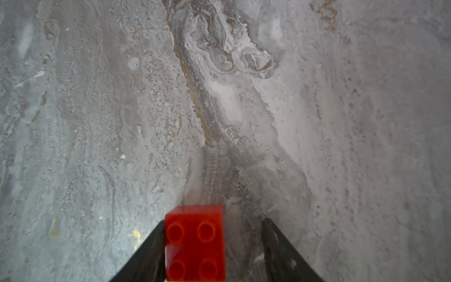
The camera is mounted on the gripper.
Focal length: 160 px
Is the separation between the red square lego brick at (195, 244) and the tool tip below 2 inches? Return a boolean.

true

